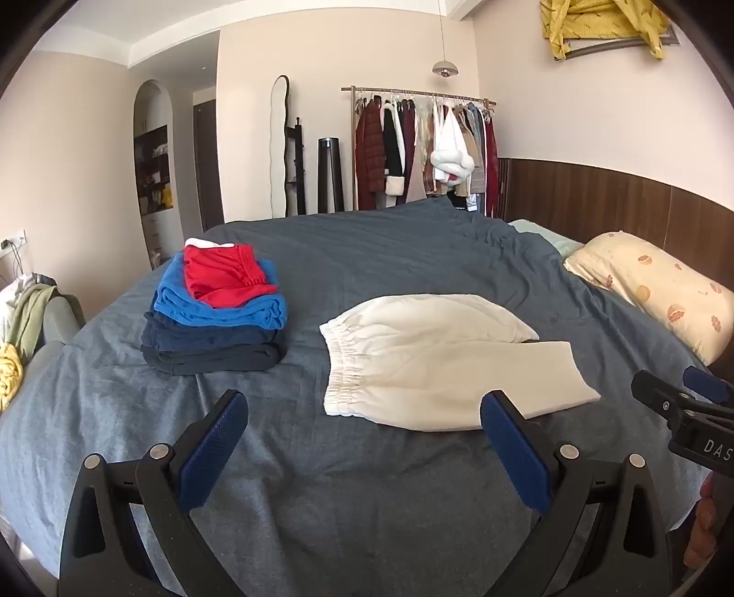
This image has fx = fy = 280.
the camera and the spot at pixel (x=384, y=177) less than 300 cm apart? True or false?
True
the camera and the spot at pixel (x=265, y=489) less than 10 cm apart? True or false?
False
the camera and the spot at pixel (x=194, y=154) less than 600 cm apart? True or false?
True
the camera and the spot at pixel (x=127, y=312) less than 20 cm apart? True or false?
False
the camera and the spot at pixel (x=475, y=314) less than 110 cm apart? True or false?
True
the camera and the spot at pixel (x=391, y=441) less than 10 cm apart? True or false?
False
